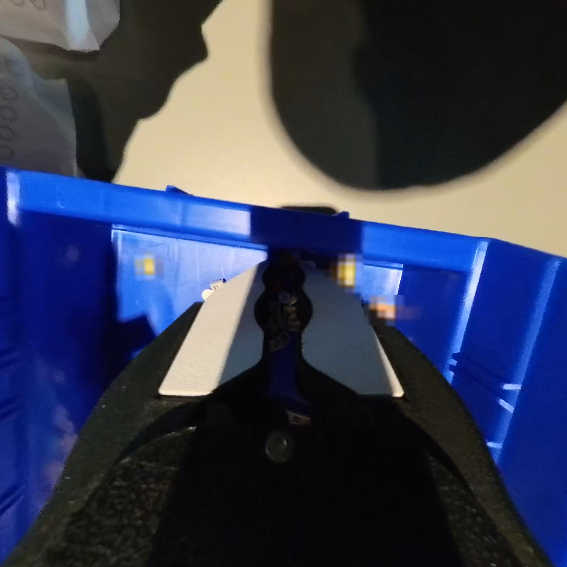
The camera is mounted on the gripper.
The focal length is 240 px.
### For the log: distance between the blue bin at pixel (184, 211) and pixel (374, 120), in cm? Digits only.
12.3

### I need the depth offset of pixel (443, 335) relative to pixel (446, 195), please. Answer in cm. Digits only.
-3.6

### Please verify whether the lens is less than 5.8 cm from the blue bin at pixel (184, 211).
No.

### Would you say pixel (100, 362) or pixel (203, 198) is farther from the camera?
pixel (100, 362)

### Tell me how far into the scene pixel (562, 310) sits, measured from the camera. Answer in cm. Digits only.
7.3

